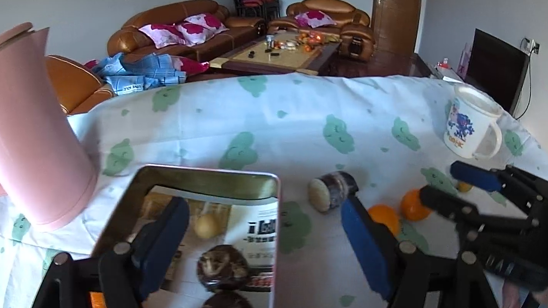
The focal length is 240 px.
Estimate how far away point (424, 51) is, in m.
3.142
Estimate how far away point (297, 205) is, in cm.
24.4
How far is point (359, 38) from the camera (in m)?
2.838
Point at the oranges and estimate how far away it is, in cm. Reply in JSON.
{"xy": [414, 205], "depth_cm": 20.2}
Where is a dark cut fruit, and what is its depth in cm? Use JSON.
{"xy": [332, 190], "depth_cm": 21.8}
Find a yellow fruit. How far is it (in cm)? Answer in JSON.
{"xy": [206, 224], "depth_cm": 19.9}
